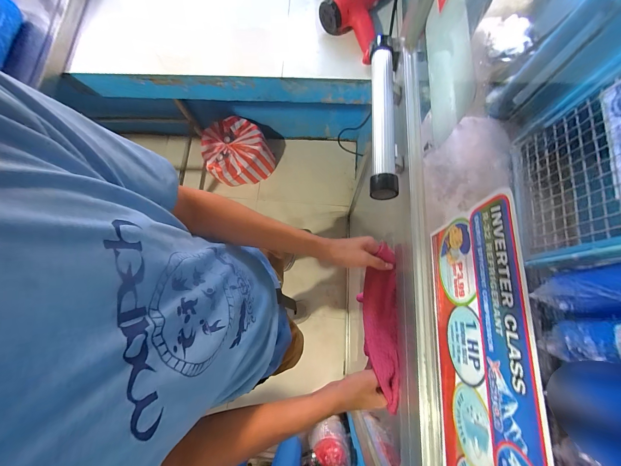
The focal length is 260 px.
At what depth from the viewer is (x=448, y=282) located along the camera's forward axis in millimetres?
295

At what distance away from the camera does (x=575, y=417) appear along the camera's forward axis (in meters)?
1.073

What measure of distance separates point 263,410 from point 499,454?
307 mm

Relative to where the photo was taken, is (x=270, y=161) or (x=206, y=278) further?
(x=270, y=161)

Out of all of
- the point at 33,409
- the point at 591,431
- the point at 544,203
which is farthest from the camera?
the point at 544,203

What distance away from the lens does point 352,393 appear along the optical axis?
1.326 ft

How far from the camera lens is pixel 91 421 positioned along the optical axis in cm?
16.9

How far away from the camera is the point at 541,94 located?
1.467 meters

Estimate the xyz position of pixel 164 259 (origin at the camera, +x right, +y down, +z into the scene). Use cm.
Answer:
(-13.9, 2.5, 25.2)

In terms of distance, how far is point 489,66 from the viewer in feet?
5.933

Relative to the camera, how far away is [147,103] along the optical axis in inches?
53.46

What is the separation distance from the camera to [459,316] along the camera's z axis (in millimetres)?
268

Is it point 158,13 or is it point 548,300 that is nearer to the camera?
point 158,13

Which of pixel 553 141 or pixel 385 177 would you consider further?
pixel 553 141

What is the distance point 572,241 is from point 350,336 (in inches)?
41.56

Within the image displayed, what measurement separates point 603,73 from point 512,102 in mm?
487

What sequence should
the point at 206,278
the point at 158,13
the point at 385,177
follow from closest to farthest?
the point at 206,278
the point at 385,177
the point at 158,13

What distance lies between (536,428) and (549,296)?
53.36 inches

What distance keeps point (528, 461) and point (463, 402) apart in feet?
0.256

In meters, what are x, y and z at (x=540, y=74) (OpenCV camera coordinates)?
(1.272, -0.876, 1.466)

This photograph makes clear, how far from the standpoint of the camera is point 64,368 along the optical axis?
16.0cm

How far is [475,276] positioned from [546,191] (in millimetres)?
1480

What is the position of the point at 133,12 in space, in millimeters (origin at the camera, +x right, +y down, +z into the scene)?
(-581, -723, 866)
